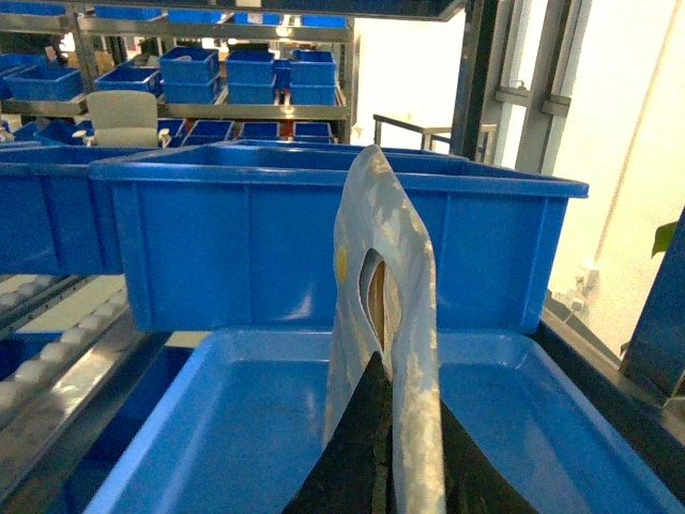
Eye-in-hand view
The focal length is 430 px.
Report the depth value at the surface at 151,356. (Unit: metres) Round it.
About 0.45 m
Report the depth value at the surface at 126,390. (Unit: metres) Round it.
About 0.40 m
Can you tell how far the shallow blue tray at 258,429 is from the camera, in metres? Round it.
About 0.33 m
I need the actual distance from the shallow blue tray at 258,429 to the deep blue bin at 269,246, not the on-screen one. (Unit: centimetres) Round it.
About 17 cm
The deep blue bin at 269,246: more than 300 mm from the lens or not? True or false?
True
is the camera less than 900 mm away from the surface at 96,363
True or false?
True
